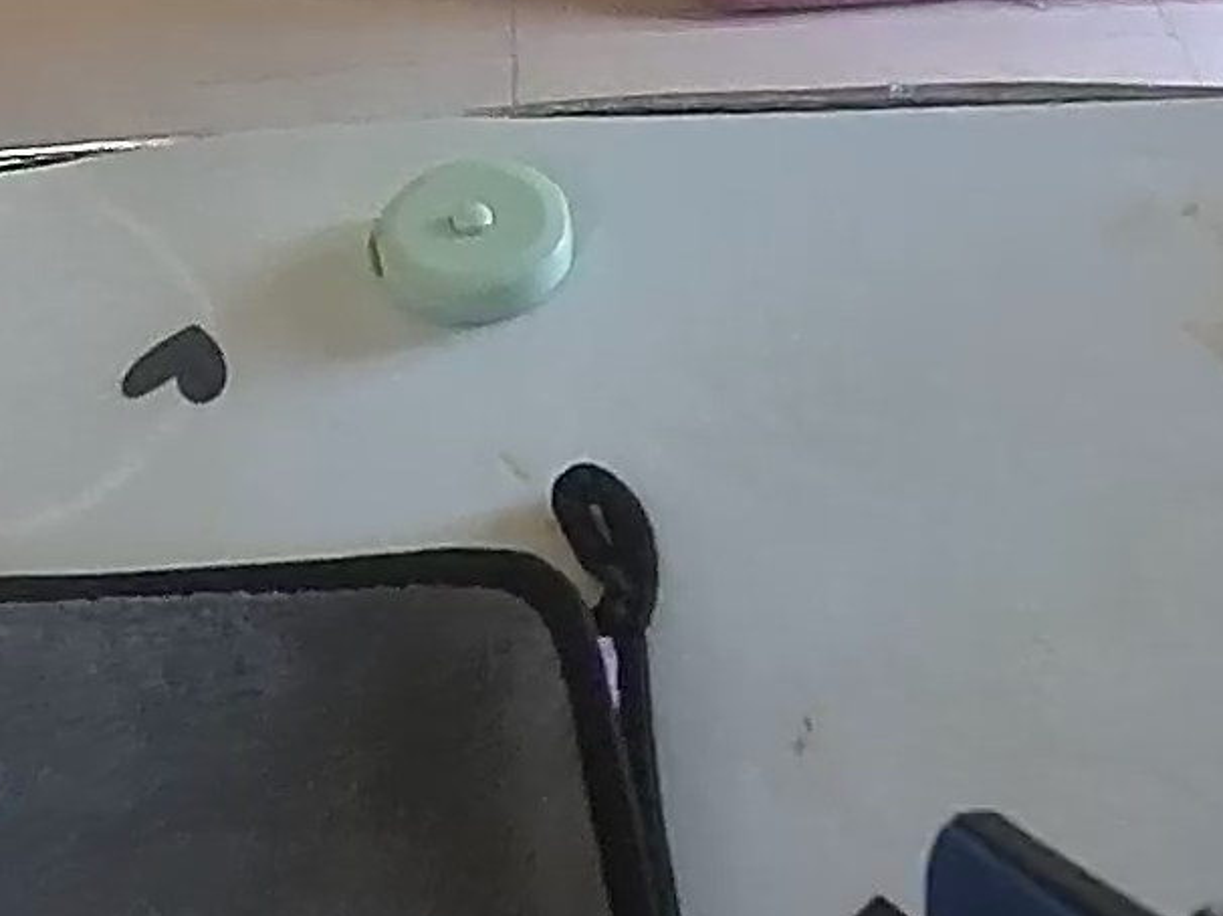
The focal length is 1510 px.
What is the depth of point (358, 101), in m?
1.616
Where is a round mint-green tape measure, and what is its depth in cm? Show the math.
Location: (481, 243)
Opposite edges: (371, 253), (572, 233)
Span in the image = √((572 − 371)² + (253 − 233)²) = 202 px
True span ≈ 5.1 cm
Depth = focal length × true span ÷ span in the image = 1510 × 5.1 ÷ 202 = 38.1 cm
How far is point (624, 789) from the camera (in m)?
0.267
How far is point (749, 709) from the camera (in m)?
0.298
